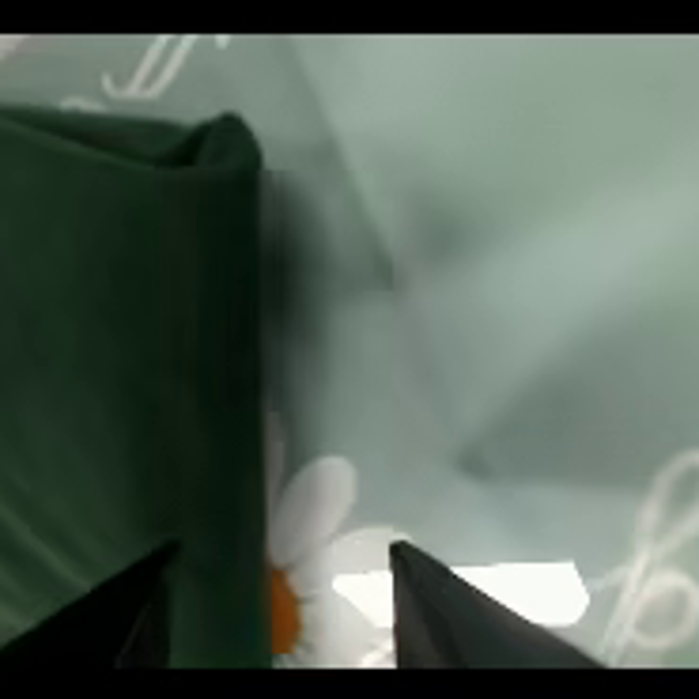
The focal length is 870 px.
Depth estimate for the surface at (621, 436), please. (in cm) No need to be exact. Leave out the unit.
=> 15
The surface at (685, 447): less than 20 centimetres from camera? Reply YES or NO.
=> YES
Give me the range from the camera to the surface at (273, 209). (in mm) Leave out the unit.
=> 173
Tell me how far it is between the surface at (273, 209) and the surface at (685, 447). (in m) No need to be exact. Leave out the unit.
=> 0.09
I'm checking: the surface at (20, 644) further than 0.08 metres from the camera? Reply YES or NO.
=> YES
